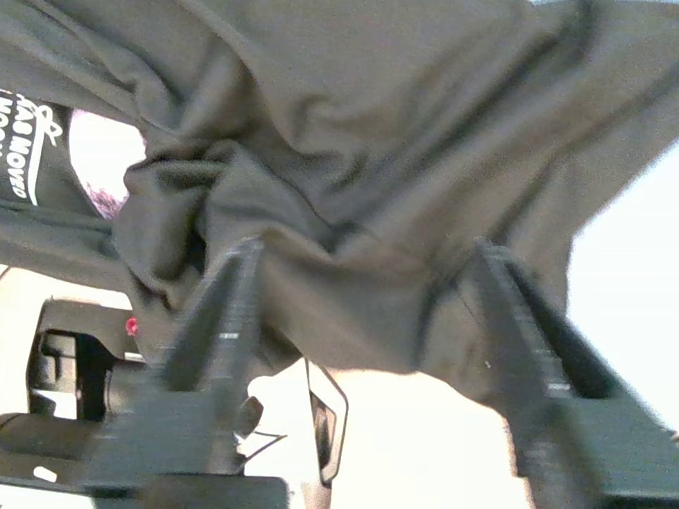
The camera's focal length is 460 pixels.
Let me know the depth of the surface at (409,273).
1: 41 cm
2: 21 cm
2
Where along the depth axis is the surface at (483,52), counting from the camera?
1: 19 cm
2: 41 cm
1
What distance is the surface at (88,388) from the camera at?
1: 742 cm
2: 156 cm
3: 72 cm
4: 340 cm
3
